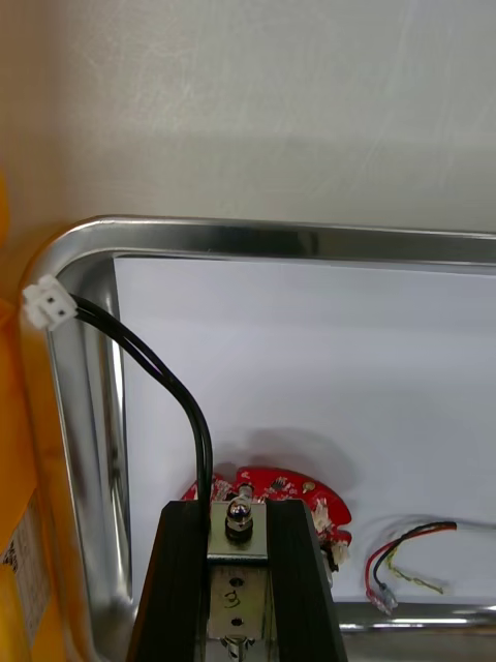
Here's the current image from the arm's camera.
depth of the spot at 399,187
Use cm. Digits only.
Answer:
15.9
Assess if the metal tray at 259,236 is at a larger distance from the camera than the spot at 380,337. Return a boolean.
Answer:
False
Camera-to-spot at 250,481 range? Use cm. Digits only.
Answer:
19.1
